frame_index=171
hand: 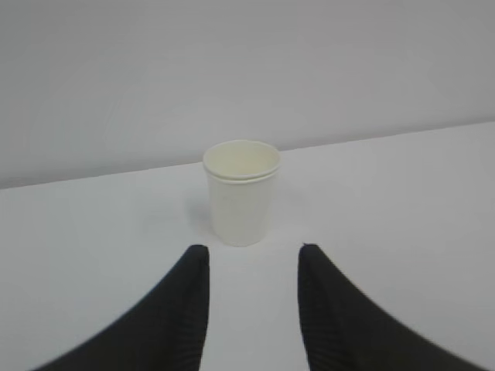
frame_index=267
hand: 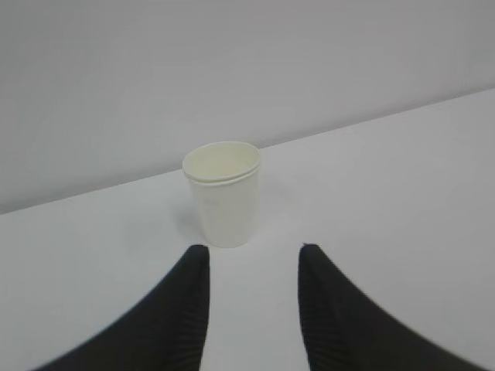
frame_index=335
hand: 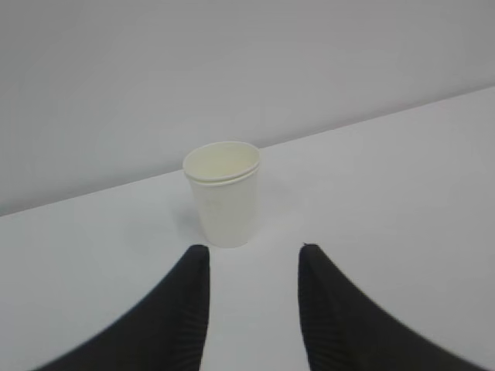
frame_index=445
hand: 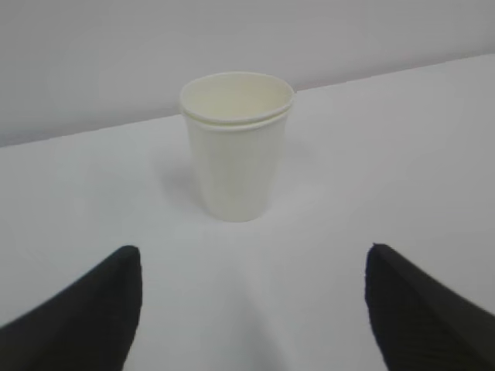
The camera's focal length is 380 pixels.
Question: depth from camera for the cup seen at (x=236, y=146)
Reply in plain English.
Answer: I'd estimate 22.4 cm.

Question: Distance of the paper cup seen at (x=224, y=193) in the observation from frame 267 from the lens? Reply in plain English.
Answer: That's 33.1 cm.

